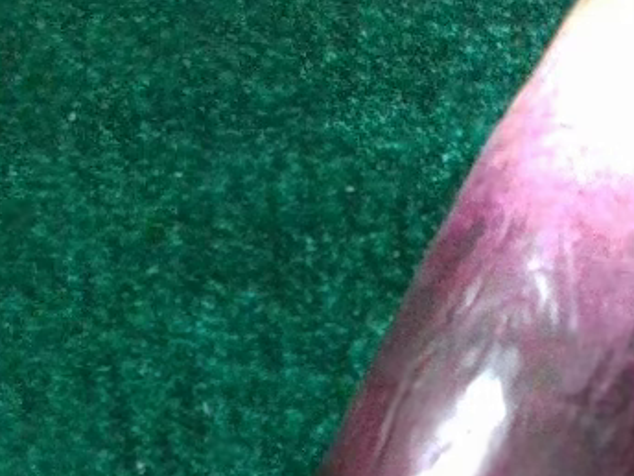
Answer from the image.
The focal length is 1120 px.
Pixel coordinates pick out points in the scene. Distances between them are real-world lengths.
Query: Report the point-to-point distance between the point at <303, 148> and the point at <52, 120>.
Result: ~4.1 centimeters
Query: How far away from the viewer does the point at <343, 380> sit?
Result: ~18.4 centimeters
Query: Report the depth value at the point at <52, 120>.
Result: ~18.6 centimeters
Query: how far away is the point at <107, 50> from the point at <152, 139>
Result: ~1.6 centimeters
